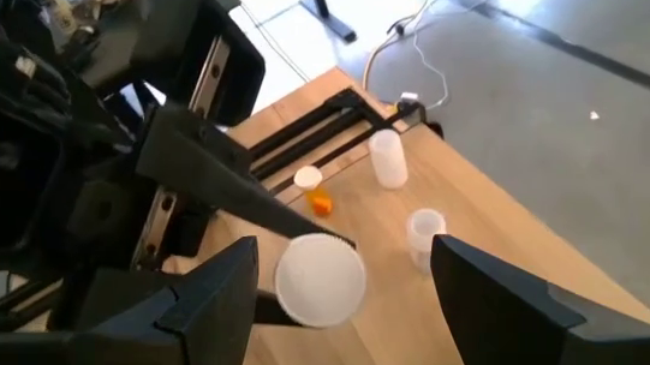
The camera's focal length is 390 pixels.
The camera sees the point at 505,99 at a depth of 1.807 m.
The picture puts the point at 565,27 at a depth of 1.988 m.
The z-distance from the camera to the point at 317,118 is 0.733 m.
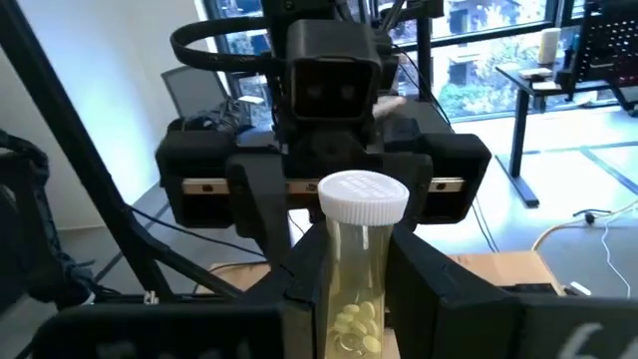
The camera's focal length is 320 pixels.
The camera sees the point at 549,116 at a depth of 3.223 m.
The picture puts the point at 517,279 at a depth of 0.626 m.
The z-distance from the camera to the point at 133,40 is 2.960 m.
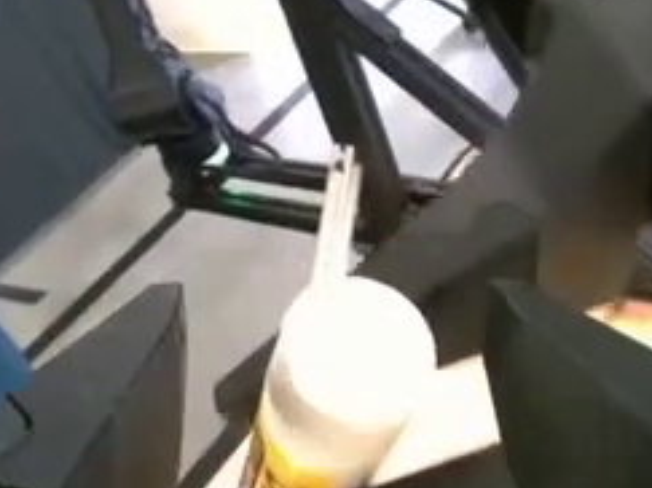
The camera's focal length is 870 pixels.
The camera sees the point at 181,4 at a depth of 3.183 m.
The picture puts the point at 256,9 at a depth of 3.068 m.
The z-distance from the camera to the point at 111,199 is 2.756 m.
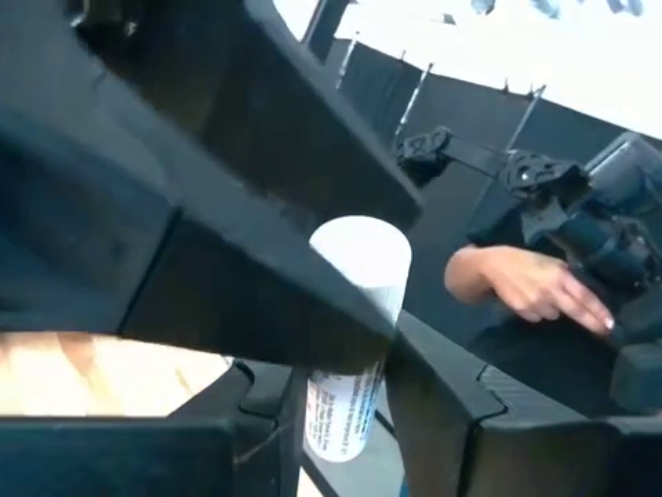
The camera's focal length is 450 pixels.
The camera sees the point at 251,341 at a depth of 0.069 m.
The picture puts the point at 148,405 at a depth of 0.541 m.
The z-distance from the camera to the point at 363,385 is 0.099 m.
